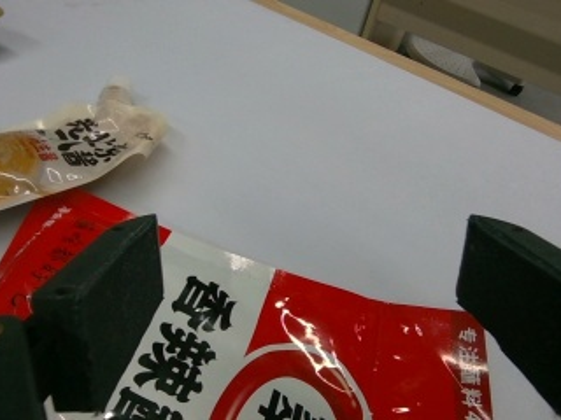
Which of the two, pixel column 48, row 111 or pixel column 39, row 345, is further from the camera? pixel column 48, row 111
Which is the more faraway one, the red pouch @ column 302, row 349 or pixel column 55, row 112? pixel column 55, row 112
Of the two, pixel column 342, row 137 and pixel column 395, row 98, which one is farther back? pixel column 395, row 98
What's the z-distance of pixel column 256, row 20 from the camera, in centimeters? 41.9
